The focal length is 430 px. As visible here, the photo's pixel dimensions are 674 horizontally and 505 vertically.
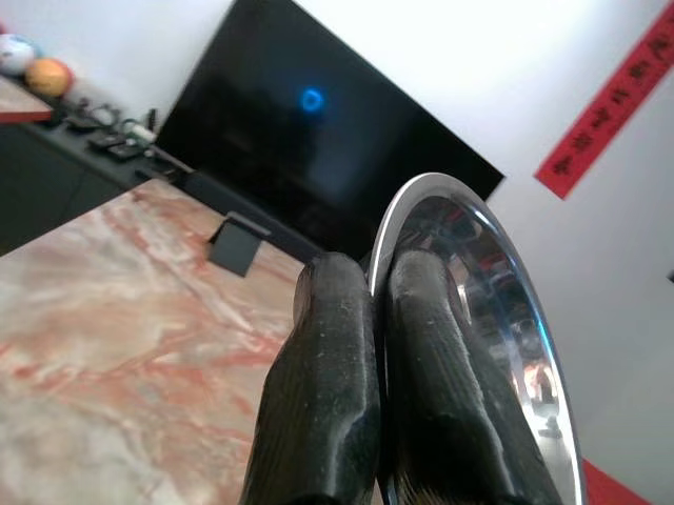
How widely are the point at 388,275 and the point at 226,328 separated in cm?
42.4

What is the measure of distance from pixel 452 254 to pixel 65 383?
0.935ft

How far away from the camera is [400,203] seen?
11.9 centimetres

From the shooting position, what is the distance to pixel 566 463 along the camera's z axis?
180 mm

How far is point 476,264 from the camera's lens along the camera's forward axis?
19.9 cm

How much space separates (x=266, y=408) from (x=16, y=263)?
1.386 feet

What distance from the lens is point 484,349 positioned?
0.068 m

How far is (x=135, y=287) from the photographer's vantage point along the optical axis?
0.456 metres

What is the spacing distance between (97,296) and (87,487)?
0.202 meters

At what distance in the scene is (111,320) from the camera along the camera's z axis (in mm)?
389

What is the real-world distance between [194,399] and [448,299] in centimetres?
34.0

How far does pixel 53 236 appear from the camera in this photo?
44.8 cm

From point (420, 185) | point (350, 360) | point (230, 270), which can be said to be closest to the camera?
point (350, 360)

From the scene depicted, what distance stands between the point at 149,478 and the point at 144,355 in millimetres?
122

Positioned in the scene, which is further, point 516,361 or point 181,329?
point 181,329

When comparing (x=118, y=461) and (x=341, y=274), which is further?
(x=118, y=461)

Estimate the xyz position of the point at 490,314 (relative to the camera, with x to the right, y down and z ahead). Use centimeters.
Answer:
(7.2, 2.9, 20.5)

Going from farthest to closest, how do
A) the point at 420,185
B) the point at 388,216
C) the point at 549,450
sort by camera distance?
the point at 549,450
the point at 420,185
the point at 388,216

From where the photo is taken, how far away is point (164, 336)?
414 mm

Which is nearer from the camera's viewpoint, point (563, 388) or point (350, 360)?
point (350, 360)

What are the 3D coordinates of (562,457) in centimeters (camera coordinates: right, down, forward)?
(9.5, 8.7, 18.2)

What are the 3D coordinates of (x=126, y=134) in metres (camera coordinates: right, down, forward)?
(-0.682, -0.379, 1.364)

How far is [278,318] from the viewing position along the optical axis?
1.940 feet
